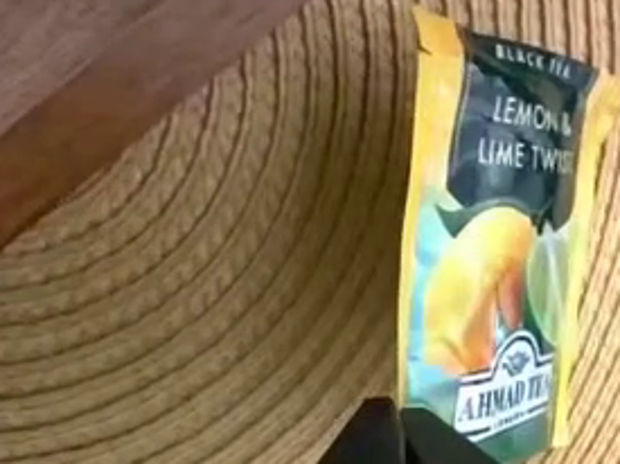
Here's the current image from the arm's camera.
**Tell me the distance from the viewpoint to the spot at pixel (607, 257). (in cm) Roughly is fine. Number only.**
15

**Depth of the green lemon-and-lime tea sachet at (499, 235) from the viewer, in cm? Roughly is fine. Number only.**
12

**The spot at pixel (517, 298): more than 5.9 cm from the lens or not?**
Yes

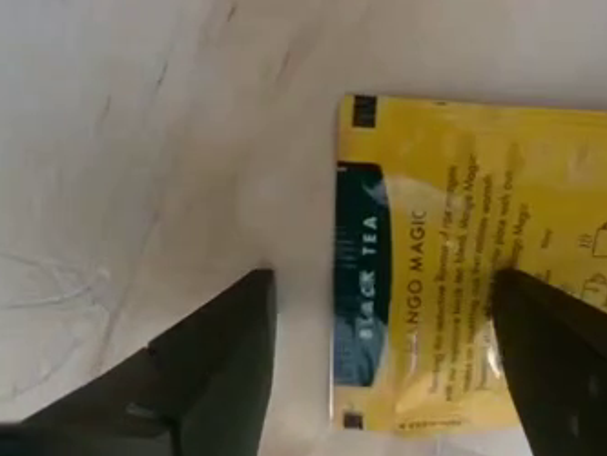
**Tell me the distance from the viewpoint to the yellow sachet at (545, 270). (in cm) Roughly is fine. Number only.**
10

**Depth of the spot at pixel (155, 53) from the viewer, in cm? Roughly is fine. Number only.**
10

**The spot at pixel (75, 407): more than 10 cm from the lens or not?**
No

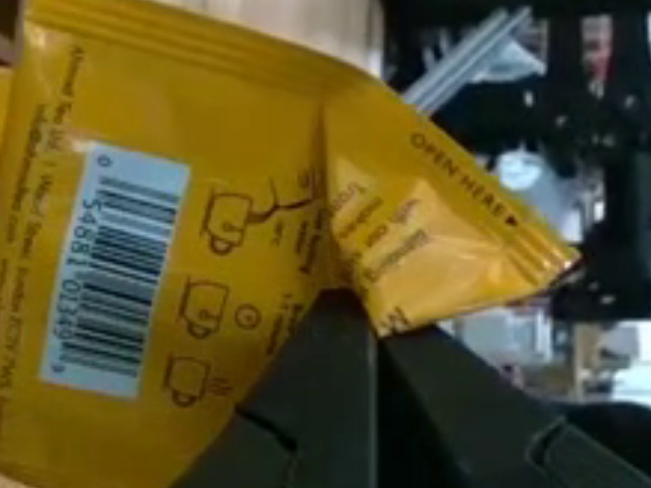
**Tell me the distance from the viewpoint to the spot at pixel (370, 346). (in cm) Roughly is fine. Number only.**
9

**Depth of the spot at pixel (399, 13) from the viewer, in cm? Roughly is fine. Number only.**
71

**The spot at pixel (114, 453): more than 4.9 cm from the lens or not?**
Yes

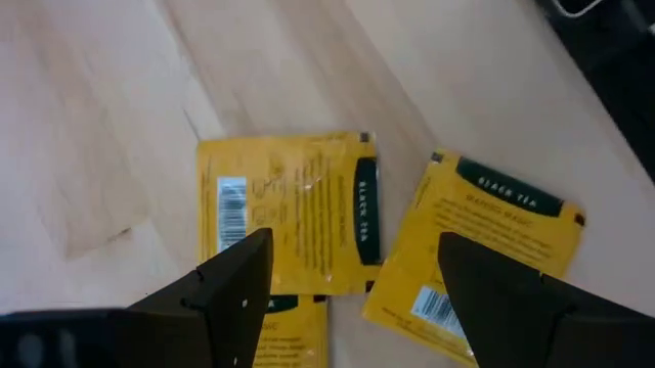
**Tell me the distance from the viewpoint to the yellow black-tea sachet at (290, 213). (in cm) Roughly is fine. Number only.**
14

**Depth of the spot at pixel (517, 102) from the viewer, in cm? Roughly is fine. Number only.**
14

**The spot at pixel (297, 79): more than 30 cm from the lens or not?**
No

